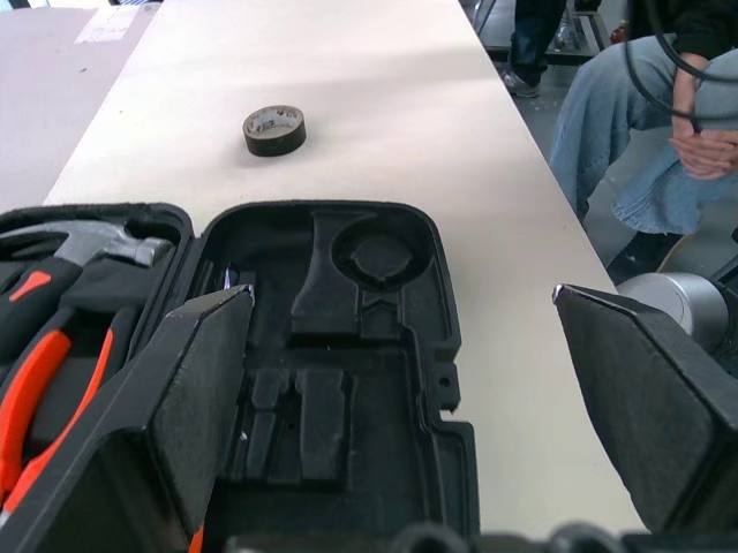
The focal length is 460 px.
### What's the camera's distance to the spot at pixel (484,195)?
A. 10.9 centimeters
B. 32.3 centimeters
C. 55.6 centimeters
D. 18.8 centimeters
B

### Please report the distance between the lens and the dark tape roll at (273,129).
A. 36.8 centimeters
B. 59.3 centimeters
A

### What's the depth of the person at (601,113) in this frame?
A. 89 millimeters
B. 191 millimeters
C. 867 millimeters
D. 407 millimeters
C

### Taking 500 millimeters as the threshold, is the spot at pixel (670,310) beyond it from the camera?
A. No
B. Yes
A

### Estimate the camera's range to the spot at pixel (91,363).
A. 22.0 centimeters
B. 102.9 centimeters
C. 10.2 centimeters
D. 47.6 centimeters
A

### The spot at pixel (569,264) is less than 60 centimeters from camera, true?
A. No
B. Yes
B

